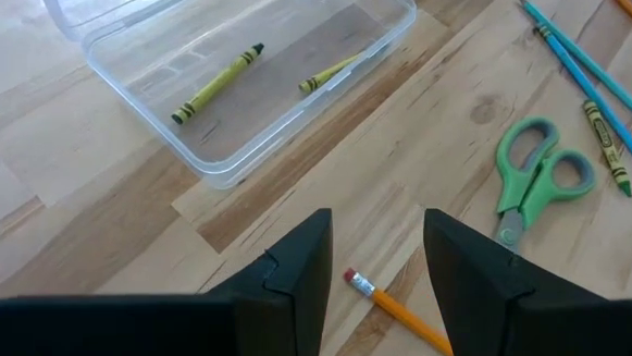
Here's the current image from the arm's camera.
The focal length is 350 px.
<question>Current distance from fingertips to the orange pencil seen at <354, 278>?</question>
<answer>Roughly 4.5 in.</answer>
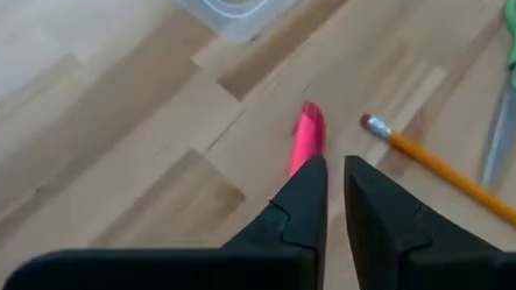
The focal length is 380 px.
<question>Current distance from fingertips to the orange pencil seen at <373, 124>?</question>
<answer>Roughly 5.0 in.</answer>
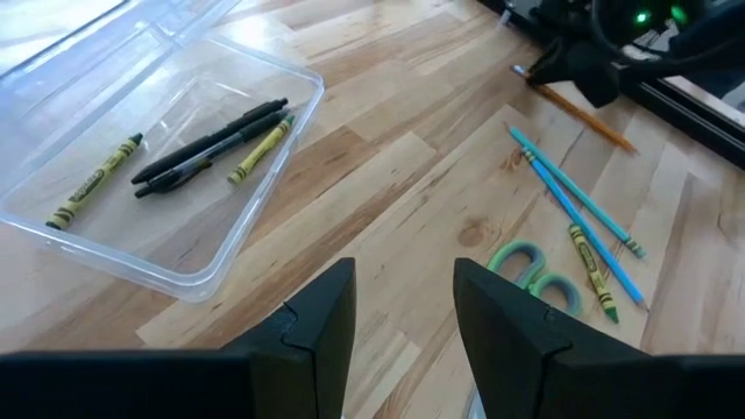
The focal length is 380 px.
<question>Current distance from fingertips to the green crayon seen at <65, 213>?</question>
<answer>Roughly 9.6 in.</answer>
